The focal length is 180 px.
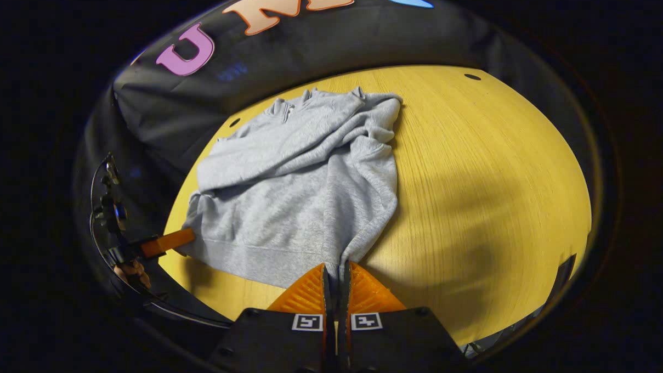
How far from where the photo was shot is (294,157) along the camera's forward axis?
0.242m

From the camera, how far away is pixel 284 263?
18.0 centimetres

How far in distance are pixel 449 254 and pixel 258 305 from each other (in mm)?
230

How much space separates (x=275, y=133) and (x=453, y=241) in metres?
0.355

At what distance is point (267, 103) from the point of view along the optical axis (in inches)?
20.73

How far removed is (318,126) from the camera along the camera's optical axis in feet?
0.770

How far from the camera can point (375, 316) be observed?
5.8cm

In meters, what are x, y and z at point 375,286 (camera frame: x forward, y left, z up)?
(0.096, -0.029, -0.074)

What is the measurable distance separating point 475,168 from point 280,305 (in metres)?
0.249

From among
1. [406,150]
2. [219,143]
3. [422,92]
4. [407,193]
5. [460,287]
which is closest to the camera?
[460,287]

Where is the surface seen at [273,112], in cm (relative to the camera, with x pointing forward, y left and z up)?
(41.7, 15.5, 22.6)

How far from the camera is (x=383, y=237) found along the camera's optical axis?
166mm

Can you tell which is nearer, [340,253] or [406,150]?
[340,253]

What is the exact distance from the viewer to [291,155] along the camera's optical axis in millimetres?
239

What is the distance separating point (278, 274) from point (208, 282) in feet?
0.548

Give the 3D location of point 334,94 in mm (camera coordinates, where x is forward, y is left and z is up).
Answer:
(347, -6, 235)

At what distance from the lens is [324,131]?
22.5cm

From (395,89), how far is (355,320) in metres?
0.437

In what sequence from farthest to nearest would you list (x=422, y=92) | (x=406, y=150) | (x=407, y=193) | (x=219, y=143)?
(x=219, y=143) → (x=422, y=92) → (x=406, y=150) → (x=407, y=193)

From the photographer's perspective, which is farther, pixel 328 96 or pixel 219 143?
pixel 219 143

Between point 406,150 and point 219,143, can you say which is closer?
point 406,150

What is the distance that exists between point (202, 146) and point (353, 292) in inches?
36.23

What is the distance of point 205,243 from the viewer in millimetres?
238
